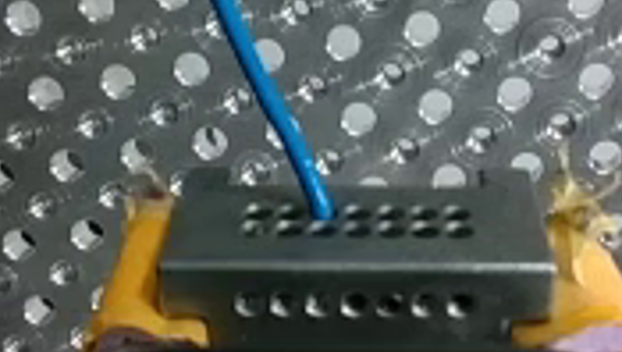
Is the surface at <463, 151> or is the dark perforated rectangular connector at <350, 222> the farther one from the camera?
the surface at <463, 151>

What is the distance between the camera and the surface at <229, 76>?
around 0.274 m

The surface at <606, 129> and the dark perforated rectangular connector at <350, 222>: distance?
around 0.154 m

